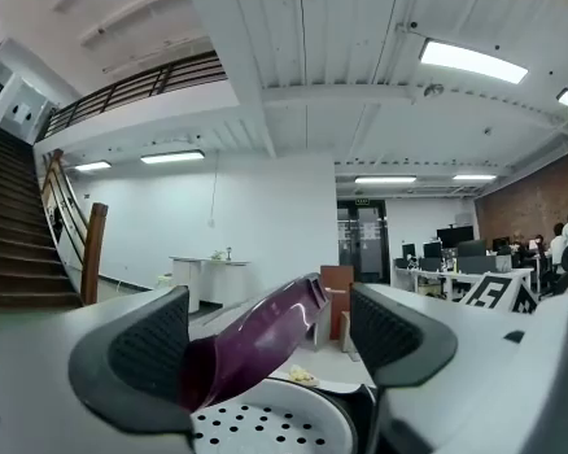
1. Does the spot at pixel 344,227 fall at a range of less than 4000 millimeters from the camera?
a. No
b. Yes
a
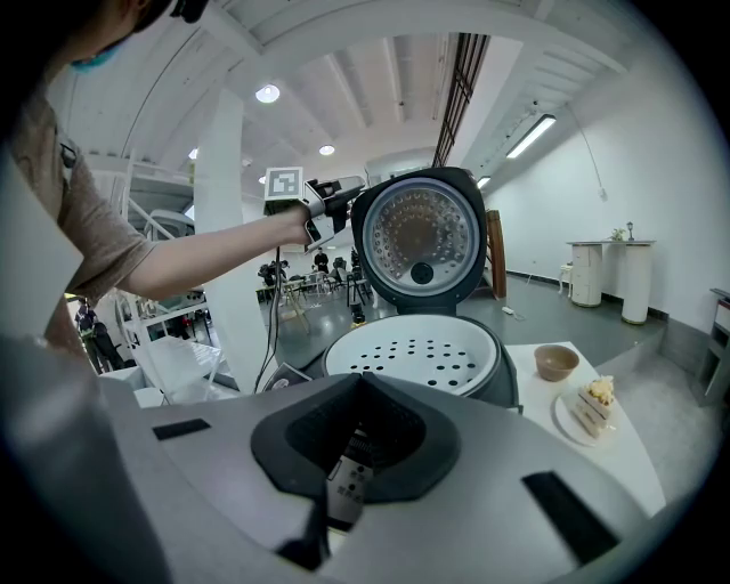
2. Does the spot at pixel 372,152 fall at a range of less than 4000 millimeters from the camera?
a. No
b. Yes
a
